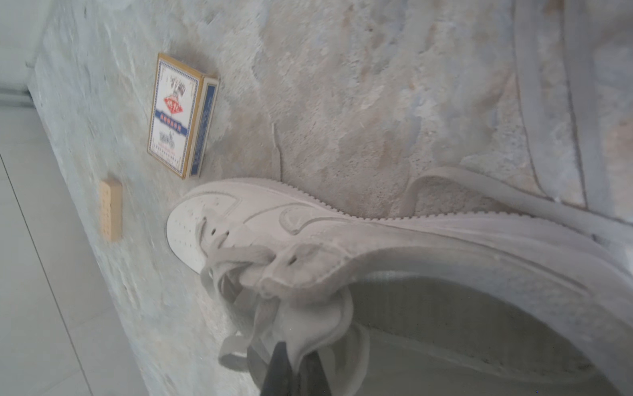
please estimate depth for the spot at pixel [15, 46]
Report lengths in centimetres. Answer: 34.2
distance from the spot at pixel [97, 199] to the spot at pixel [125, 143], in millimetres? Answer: 113
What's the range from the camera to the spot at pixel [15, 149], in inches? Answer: 14.9
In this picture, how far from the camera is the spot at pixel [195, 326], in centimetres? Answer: 29.3
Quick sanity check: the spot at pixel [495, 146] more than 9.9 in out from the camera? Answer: nope
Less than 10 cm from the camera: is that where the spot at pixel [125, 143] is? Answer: nope
